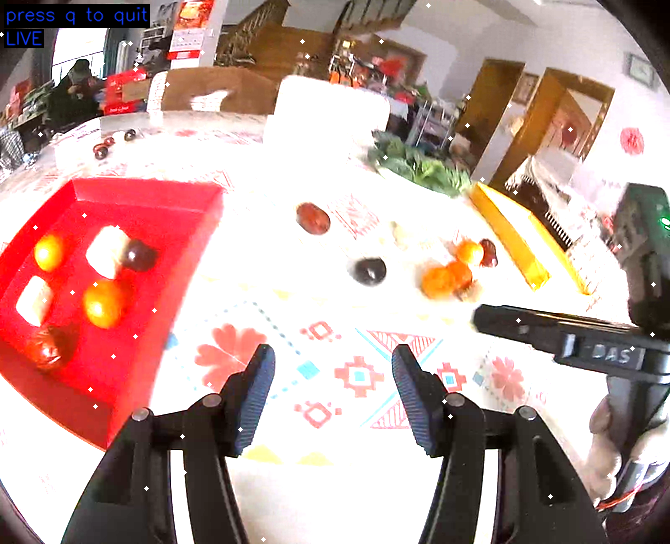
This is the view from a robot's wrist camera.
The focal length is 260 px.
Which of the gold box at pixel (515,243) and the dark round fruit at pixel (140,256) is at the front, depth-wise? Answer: dark round fruit
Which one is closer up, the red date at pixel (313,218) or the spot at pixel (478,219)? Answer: red date at pixel (313,218)
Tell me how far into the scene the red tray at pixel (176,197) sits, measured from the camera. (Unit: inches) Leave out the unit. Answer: 8.7
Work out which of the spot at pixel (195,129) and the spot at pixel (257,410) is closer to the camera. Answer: spot at pixel (257,410)
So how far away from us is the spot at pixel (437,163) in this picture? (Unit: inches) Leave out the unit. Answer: 16.1
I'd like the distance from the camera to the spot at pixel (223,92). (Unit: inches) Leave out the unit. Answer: 25.5
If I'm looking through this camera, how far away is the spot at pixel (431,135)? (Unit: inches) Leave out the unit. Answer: 130.6
